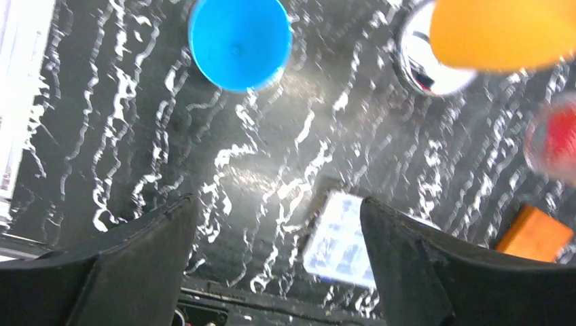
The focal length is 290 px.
viewer distance to the spot at pixel (x=394, y=161) - 0.48 m
the spot at pixel (x=465, y=280) depth - 0.06 m
camera-to-spot at pixel (x=560, y=53) distance - 0.19 m
